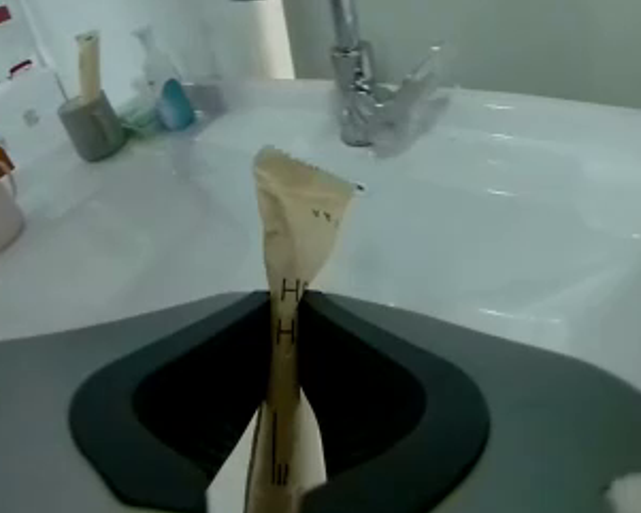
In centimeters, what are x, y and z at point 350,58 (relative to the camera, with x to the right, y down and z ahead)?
(3.1, -18.1, 26.0)

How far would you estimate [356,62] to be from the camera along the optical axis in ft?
0.86

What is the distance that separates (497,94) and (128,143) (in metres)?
0.52

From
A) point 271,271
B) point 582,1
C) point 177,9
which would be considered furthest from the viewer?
point 177,9

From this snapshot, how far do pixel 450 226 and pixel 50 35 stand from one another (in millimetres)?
1244

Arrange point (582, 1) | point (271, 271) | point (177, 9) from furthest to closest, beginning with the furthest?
1. point (177, 9)
2. point (582, 1)
3. point (271, 271)

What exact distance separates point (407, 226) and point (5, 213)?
18.04 inches

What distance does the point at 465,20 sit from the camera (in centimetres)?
33.4

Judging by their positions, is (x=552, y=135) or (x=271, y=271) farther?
(x=552, y=135)

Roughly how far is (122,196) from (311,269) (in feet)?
1.14

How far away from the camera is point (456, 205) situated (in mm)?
269

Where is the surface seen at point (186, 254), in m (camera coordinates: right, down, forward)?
(-0.122, 0.003, 0.290)

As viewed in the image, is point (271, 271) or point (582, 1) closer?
point (271, 271)

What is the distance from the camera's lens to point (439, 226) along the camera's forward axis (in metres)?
0.26

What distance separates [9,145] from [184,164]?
109.7cm

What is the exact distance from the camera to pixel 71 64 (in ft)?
2.33

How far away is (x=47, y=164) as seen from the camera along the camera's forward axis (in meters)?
0.43

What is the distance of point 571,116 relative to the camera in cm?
25.4

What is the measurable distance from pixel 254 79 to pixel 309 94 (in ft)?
0.32

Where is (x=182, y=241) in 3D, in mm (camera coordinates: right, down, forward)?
(-132, -9, 299)

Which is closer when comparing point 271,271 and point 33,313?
point 271,271

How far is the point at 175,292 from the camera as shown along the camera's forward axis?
0.27 m

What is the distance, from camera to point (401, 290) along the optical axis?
24.2 cm
